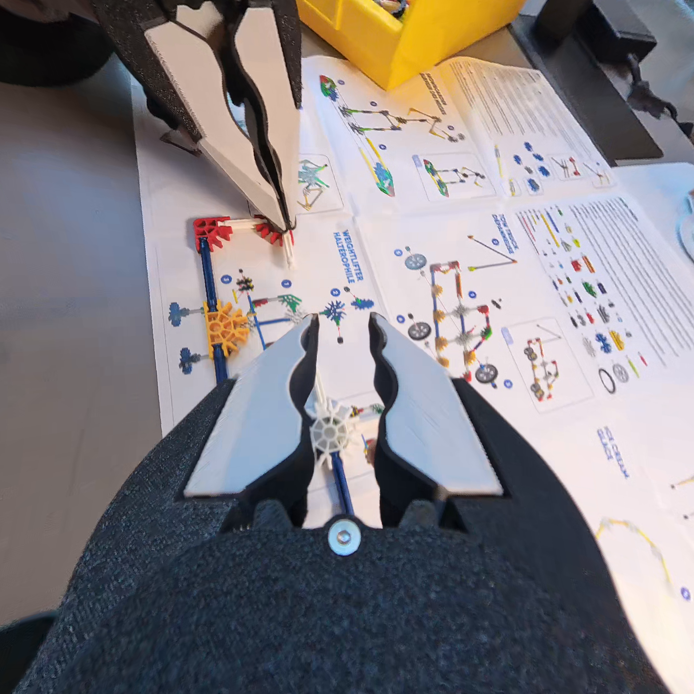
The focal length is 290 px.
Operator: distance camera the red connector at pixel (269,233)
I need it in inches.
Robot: 8.2
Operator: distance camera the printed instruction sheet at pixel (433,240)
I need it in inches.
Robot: 9.2
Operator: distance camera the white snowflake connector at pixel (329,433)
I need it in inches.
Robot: 6.7
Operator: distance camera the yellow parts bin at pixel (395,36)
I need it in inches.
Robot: 9.2
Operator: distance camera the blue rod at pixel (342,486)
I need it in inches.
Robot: 6.3
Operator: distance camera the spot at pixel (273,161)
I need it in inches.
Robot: 6.8
